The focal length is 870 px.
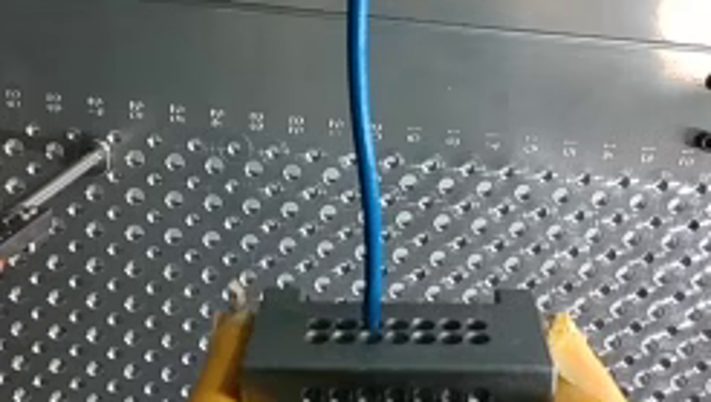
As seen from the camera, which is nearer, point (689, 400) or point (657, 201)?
point (657, 201)

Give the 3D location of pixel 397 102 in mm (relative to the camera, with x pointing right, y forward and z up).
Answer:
(21, 436, 49)

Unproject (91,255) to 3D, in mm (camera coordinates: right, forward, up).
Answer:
(-139, 462, -29)

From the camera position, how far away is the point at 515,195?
1.469ft

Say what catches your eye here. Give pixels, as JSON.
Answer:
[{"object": "grey connector", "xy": [397, 354]}, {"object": "blue cable", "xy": [362, 67]}]

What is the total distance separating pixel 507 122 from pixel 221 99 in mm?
144

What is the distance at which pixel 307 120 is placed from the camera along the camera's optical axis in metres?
0.439

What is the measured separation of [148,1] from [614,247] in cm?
26.6

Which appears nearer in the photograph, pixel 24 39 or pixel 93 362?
pixel 24 39

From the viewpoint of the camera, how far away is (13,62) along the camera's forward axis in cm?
43.5

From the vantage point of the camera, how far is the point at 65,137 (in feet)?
1.460

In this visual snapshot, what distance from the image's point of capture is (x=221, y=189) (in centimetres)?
45.1

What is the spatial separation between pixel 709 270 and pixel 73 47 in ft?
1.131

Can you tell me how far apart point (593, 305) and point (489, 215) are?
0.077 meters

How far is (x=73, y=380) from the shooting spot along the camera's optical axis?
19.08 inches

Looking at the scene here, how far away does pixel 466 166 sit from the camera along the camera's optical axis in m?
0.446

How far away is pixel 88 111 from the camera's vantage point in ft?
1.447

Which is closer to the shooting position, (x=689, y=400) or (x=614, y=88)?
(x=614, y=88)
